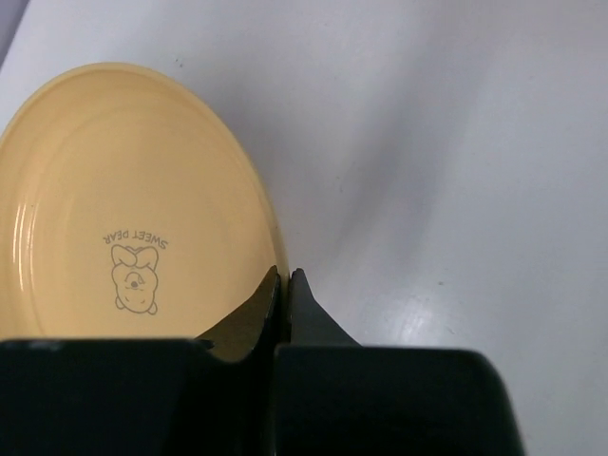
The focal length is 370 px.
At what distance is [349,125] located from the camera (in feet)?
0.965

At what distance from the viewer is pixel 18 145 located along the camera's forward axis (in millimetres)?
193

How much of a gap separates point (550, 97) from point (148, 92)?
288 millimetres

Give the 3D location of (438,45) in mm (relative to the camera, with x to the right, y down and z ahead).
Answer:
(106, -145, 288)

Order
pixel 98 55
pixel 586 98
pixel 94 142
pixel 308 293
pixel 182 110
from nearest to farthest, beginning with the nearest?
pixel 308 293 → pixel 182 110 → pixel 94 142 → pixel 586 98 → pixel 98 55

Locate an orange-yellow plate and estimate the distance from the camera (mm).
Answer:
(123, 190), 189 mm

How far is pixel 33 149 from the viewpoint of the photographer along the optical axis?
195 millimetres

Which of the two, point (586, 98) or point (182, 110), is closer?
point (182, 110)

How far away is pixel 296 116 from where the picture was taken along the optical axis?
0.974 ft

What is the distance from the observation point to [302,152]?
29.7 cm

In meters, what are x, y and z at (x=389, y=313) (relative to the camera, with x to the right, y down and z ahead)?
(0.069, 0.066, 0.296)

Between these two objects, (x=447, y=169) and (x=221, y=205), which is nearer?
(x=221, y=205)

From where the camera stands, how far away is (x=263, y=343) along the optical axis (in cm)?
7.9

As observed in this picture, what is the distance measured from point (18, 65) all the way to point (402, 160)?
32.8 cm

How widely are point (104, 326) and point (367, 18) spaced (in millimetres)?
287

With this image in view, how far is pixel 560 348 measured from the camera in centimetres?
28.7

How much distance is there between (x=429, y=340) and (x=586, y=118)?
0.209m

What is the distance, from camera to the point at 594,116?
0.281m
